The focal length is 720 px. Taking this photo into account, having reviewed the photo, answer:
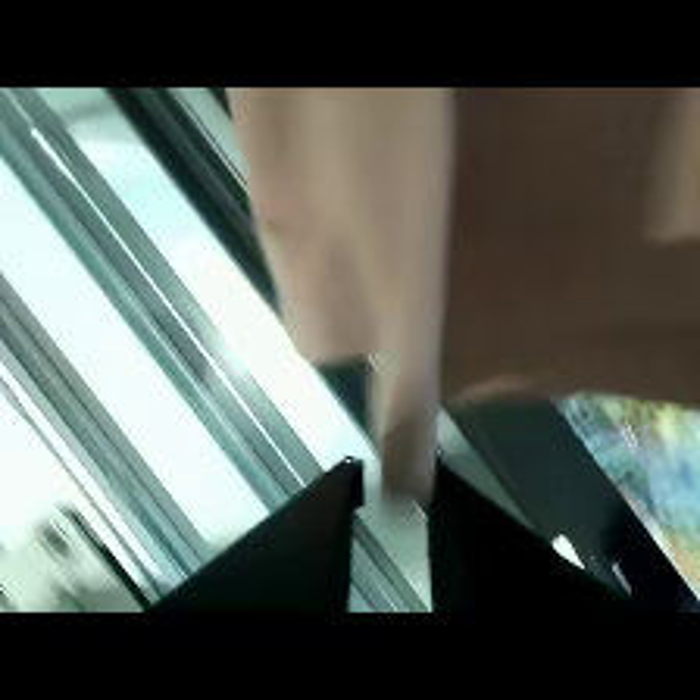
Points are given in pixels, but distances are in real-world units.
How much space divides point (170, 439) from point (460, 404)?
11.3cm

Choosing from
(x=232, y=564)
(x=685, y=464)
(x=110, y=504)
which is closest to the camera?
(x=232, y=564)

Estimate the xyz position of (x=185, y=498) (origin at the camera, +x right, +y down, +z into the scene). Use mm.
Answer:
(-46, 42, 276)

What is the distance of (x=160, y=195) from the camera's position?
0.766 feet

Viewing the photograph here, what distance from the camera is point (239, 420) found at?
25.2cm

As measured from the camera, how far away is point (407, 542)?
239mm

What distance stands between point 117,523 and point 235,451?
0.074 metres

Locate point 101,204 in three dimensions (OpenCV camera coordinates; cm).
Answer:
(-6.9, -6.3, 24.4)

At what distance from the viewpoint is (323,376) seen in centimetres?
23.2

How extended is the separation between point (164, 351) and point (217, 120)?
8.2 centimetres

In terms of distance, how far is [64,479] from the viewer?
301 mm

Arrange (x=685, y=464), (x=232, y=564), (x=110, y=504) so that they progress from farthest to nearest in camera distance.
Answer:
(x=110, y=504) → (x=685, y=464) → (x=232, y=564)

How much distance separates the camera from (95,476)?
0.292 metres

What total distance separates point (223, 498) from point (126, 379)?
0.057 metres

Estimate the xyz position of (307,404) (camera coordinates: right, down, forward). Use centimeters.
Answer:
(0.1, 0.5, 23.9)

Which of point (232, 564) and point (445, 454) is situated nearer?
point (232, 564)

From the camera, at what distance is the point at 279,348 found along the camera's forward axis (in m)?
0.236

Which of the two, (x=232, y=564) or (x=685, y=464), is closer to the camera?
(x=232, y=564)

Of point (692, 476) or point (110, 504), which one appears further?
point (110, 504)

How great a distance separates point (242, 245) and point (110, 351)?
7.2 centimetres

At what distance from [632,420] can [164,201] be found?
157 millimetres

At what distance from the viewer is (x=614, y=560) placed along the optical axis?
210 mm

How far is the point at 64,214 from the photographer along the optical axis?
9.93 inches
